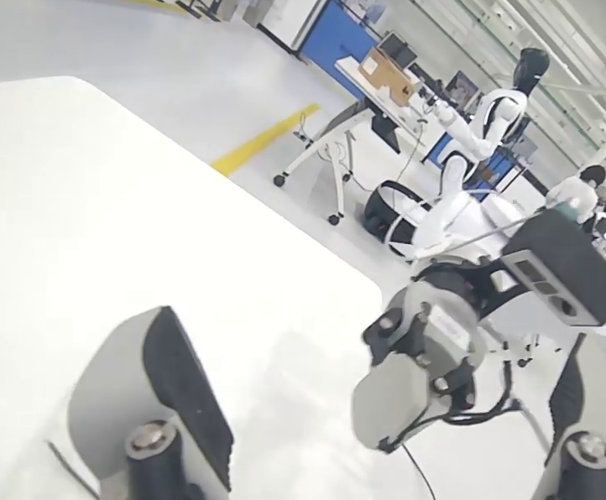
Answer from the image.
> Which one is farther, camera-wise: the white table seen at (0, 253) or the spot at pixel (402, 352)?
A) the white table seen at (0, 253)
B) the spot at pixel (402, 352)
A
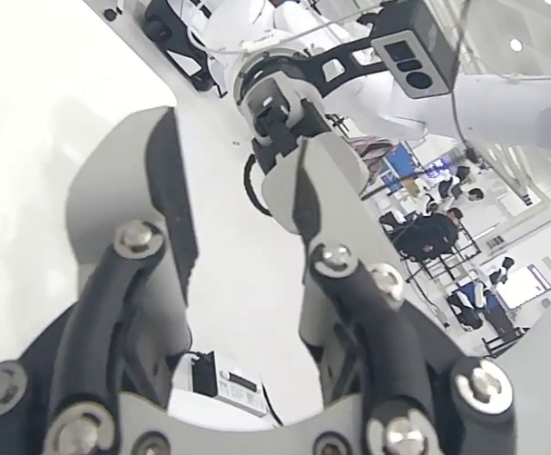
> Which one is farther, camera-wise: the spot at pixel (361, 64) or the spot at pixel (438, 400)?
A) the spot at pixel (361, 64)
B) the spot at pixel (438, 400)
A
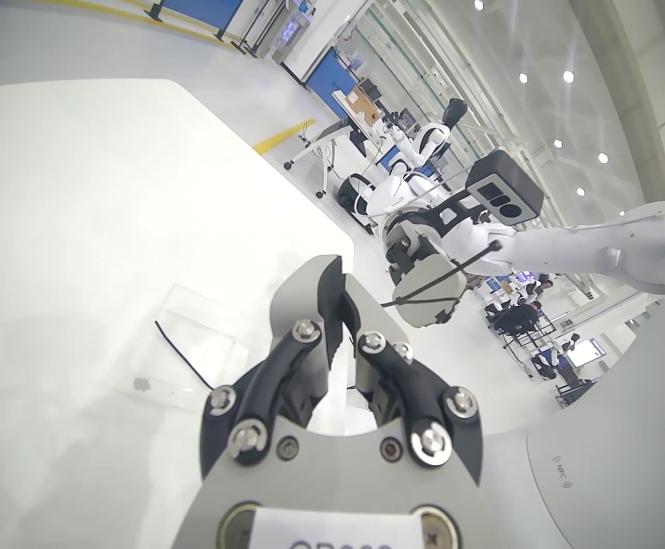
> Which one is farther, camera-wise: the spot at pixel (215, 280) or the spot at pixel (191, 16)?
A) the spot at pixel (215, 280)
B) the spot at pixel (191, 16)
B
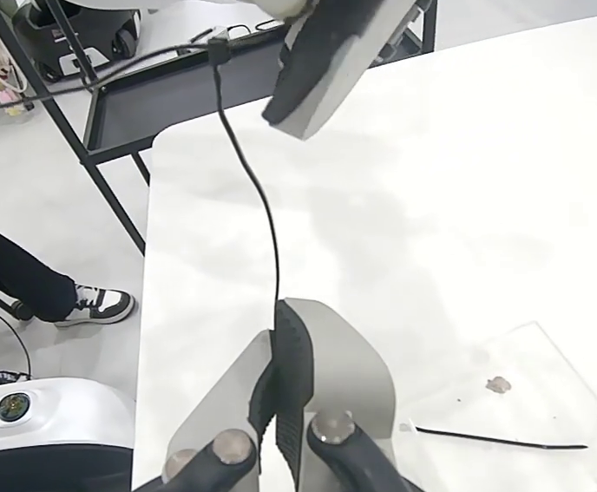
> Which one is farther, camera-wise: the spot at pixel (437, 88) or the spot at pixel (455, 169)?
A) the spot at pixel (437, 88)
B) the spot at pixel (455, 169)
A
